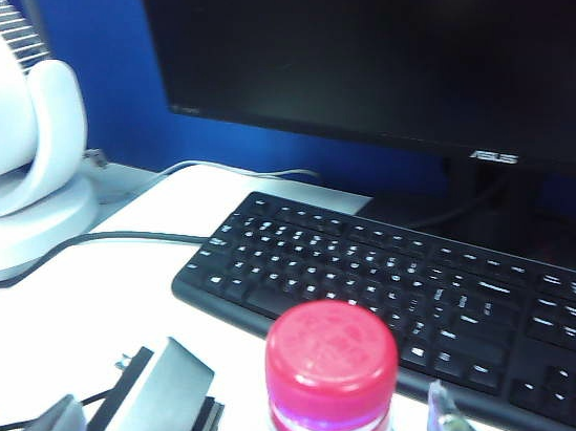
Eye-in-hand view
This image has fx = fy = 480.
What's the z-distance of the point at [308, 419] from the camera?
About 9.3 centimeters
Estimate the distance between the camera and the point at [532, 366].
About 33.0 centimeters
What's the as-the-crow-flies distance from the point at [308, 419] to the point at [39, 123]?
About 53.6 centimeters
Find the depth of the point at [171, 304].
About 44.3 centimeters
distance camera the point at [568, 0]
About 26.8 centimeters
Is the point at [39, 123] more distant from the camera than 20 centimeters?
Yes
Along the viewing direction, how far away is the point at [297, 268]?
About 42.8 centimeters
What's the depth to the point at [177, 28]?
About 41.7 centimeters
